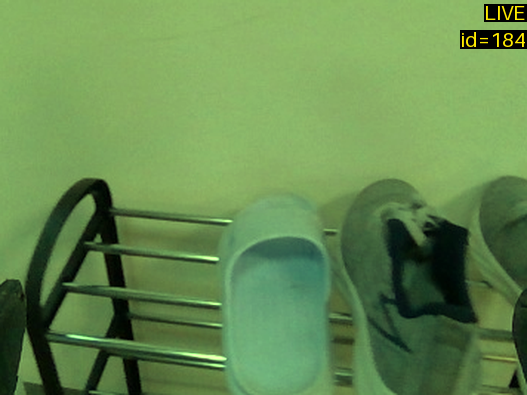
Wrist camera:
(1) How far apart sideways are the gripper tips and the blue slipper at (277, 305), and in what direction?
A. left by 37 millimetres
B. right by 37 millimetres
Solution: B. right by 37 millimetres
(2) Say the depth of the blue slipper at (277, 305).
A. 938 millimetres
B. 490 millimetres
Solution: B. 490 millimetres
